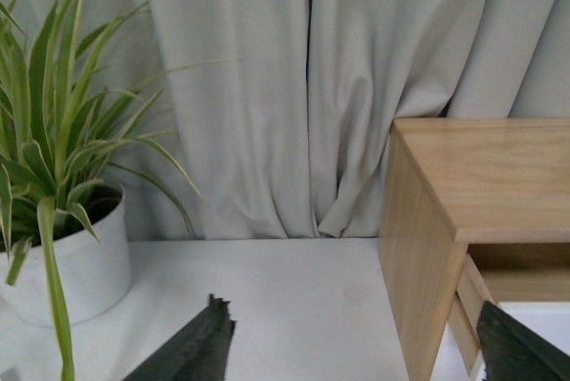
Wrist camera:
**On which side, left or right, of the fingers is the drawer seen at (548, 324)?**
Right.

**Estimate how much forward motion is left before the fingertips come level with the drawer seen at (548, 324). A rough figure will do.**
10 cm.

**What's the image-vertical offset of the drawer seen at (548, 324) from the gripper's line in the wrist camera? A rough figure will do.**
10 cm down.

